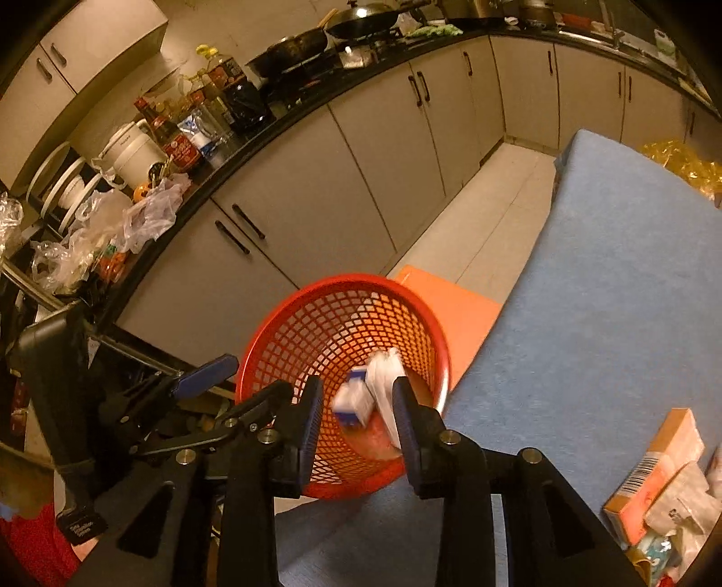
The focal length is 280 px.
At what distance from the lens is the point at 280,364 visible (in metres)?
0.306

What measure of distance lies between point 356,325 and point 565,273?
9.31 inches

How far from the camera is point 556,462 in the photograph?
5.22 inches

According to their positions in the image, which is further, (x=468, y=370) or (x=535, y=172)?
(x=535, y=172)

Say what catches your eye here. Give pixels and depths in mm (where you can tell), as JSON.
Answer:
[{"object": "blue-and-white box", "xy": [354, 402]}, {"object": "blue-clothed table", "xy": [609, 294]}, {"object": "red mesh basket", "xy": [280, 343]}, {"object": "cluttered counter", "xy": [136, 181], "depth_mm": 537}, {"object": "orange panel", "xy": [451, 312], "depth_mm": 411}, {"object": "flat white box", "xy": [384, 384]}]

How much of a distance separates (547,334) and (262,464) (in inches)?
8.33

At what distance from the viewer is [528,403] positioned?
0.162m

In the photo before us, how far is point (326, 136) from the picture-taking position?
0.645 meters

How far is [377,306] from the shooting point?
0.944ft

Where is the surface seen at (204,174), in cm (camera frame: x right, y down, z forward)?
(-35.6, -32.1, 52.7)

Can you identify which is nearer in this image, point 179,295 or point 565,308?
point 565,308

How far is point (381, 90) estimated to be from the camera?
660mm

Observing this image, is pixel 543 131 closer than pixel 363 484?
No

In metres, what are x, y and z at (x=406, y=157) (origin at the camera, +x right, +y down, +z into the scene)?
(0.189, -0.559, 0.889)

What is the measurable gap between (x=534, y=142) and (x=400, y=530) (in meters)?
1.879

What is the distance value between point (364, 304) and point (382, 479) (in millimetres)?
179

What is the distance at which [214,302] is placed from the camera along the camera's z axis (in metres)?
0.674

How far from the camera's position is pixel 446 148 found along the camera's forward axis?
1.010 meters
